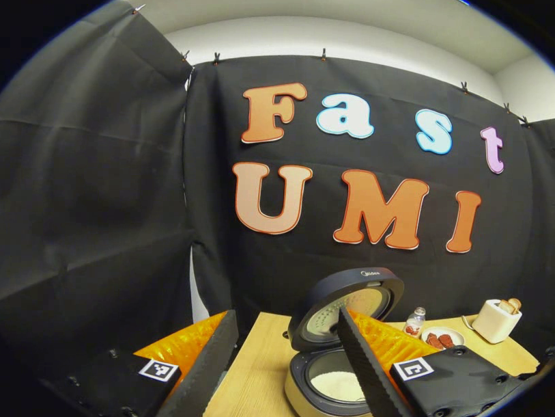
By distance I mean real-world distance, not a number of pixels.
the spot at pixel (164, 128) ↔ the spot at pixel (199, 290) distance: 87.3 centimetres
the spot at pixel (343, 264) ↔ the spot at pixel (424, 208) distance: 42.5 centimetres
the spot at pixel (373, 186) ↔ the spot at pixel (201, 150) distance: 75.7 centimetres
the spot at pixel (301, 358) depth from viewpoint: 36.4 centimetres
